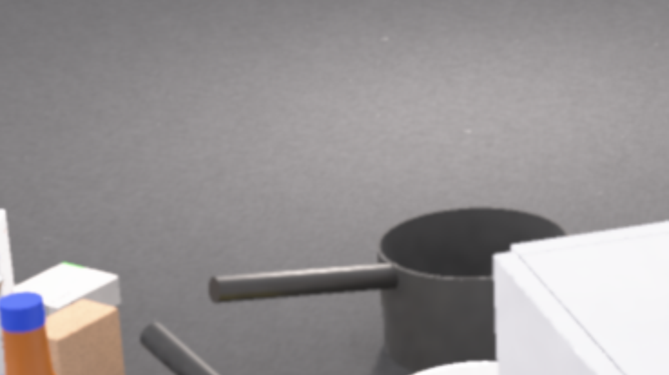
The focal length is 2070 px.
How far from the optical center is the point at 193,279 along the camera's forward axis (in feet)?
6.601

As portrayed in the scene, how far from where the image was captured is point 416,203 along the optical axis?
2169mm

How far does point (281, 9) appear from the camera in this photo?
9.567 feet

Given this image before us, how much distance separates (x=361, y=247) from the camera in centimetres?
206.4

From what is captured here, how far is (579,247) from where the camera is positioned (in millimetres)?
1298

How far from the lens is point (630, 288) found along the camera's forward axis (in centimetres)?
123.2

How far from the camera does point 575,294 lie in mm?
1230

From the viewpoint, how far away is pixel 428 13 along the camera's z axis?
9.375 feet

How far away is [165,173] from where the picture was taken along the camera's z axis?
2304mm
